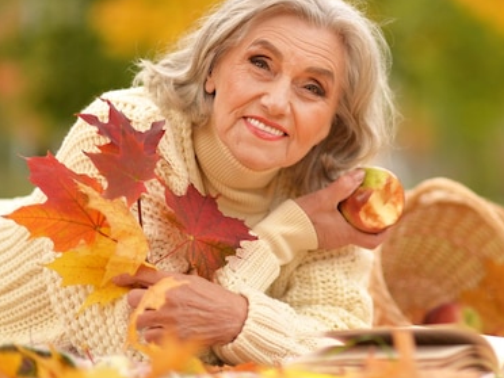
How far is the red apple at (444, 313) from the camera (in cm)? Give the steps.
Edge pixels: (423, 320), (461, 317)
Physical span ≈ 13.9 cm
Span in pixels = √((461 - 423)² + (320 - 317)²) = 38 px
Focal length ≈ 1070 px
Depth = focal length × physical span / span in pixels = 1070 × 13.9 / 38 = 391.4 cm
